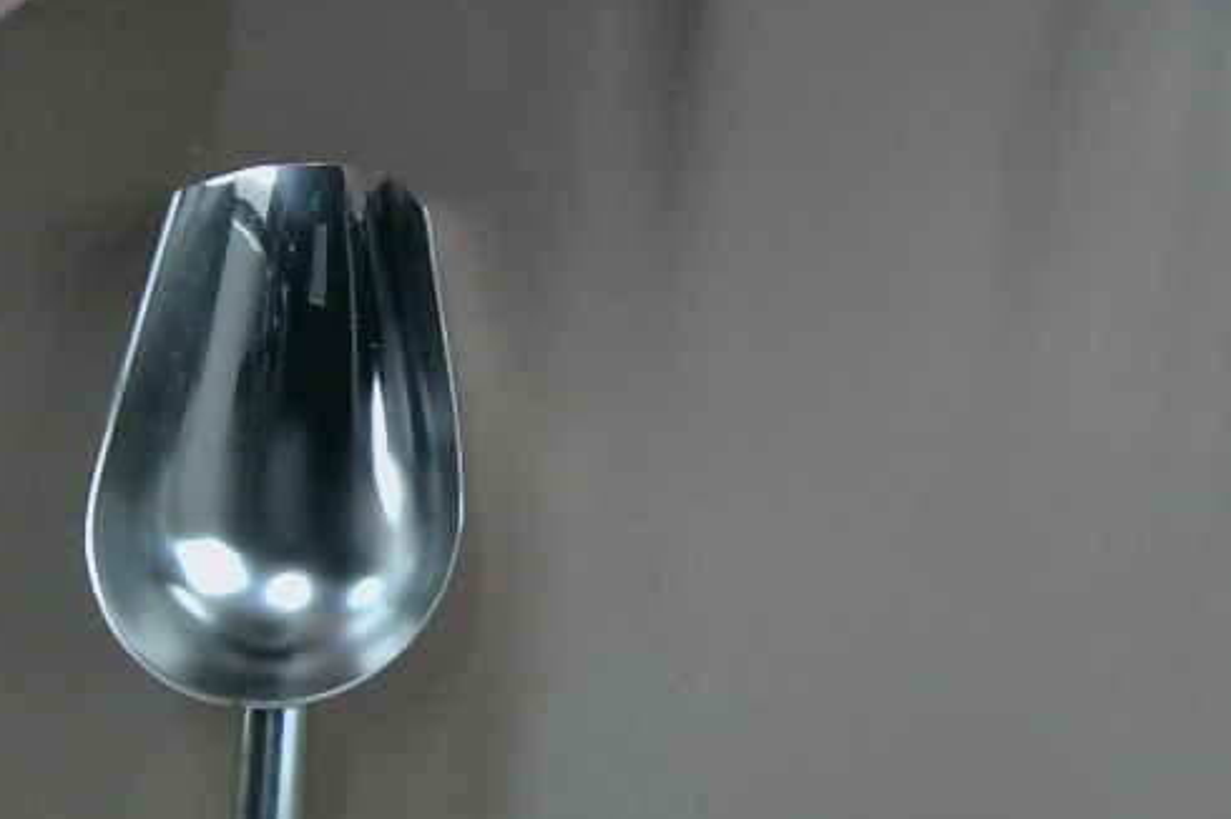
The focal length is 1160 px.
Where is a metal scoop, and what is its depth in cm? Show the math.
Position in the image: (277, 498)
Opposite edges: (88, 530), (429, 615)
Span in the image = √((429 - 88)² + (615 - 530)²) = 351 px
Physical span ≈ 8.9 cm
Distance = focal length × physical span / span in the image = 1160 × 8.9 / 351 = 29.4 cm
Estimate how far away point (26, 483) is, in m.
0.33
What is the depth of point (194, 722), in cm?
33.9
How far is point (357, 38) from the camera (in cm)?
32.5
